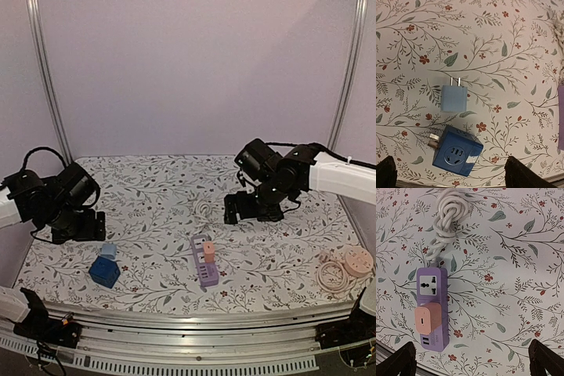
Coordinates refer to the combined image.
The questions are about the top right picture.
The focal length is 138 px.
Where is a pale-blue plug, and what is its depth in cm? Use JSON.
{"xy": [454, 98], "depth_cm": 22.1}
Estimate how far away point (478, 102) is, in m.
0.25
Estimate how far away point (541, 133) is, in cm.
25.2
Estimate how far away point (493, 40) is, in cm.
25.3
